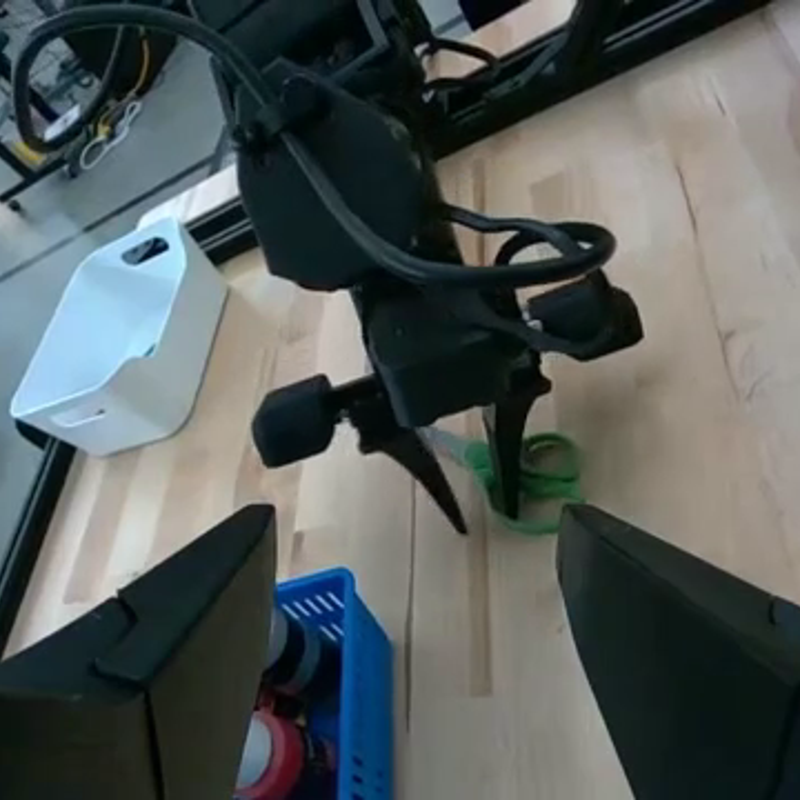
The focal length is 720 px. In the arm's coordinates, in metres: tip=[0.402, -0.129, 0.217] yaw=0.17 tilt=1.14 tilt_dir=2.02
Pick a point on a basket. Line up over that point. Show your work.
Basket: pixel (316, 598)
Spot straight below the gripper: below the image
Offset right in the image ≈ -0.148 m
Offset up in the image ≈ 0.103 m
Image right, in the arm's axes = (cos(yaw), sin(yaw)) = (cos(0.17), sin(0.17)) = (0.986, 0.169)
Image up, in the arm's axes = (-sin(yaw), cos(yaw)) = (-0.169, 0.986)
Move = offset right × image right + offset up × image up = -0.148 × (0.986, 0.169) + 0.103 × (-0.169, 0.986) = (-0.163, 0.077) m
Target = tip + move = (0.402, -0.129) + (-0.163, 0.077) = (0.239, -0.052) m
Distance to move = √((-0.163)² + 0.077²) = 0.180 m
Lined up before the move (within 0.02 m)? 0.180 ≥ 0.02, so no
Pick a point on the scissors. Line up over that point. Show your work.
Scissors: pixel (550, 485)
Spot straight below the gripper: below the image
Offset right in the image ≈ -0.033 m
Offset up in the image ≈ 0.154 m
Image right, in the arm's axes = (cos(yaw), sin(yaw)) = (cos(0.17), sin(0.17)) = (0.986, 0.169)
Image up, in the arm's axes = (-sin(yaw), cos(yaw)) = (-0.169, 0.986)
Move = offset right × image right + offset up × image up = -0.033 × (0.986, 0.169) + 0.154 × (-0.169, 0.986) = (-0.059, 0.146) m
Target = tip + move = (0.402, -0.129) + (-0.059, 0.146) = (0.343, 0.017) m
Distance to move = √((-0.059)² + 0.146²) = 0.157 m
Lined up before the move (within 0.02 m)? 0.157 ≥ 0.02, so no
